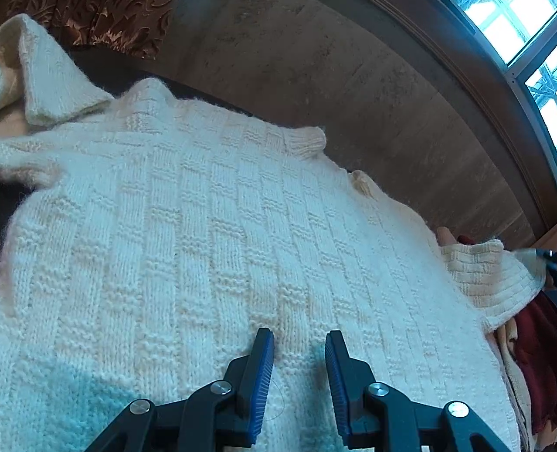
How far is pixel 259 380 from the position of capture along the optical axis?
0.08 meters

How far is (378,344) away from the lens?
156 millimetres

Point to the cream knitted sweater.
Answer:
(200, 241)

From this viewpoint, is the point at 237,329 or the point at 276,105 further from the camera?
the point at 276,105

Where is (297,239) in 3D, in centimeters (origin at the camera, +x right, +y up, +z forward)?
(1.3, -1.0, 18.8)

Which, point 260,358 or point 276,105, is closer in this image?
point 260,358

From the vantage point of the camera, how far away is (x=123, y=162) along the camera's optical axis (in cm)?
14.8

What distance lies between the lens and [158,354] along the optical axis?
90 mm

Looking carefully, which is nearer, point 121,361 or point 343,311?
point 121,361

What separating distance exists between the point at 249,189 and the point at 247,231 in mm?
44

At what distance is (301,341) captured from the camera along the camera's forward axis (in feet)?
0.43

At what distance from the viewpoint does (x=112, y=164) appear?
0.464 ft

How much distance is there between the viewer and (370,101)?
1.734 feet

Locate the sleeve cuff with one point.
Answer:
(531,264)

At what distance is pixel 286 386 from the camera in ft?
0.36

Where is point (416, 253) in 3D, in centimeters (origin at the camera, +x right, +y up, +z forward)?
(16.5, -3.0, 29.2)

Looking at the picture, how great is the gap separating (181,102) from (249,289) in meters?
0.20

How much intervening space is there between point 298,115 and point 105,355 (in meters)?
0.58

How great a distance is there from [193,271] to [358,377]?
90 millimetres

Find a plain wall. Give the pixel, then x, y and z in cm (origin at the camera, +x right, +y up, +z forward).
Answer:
(305, 71), at (4.9, 33.1, 50.2)
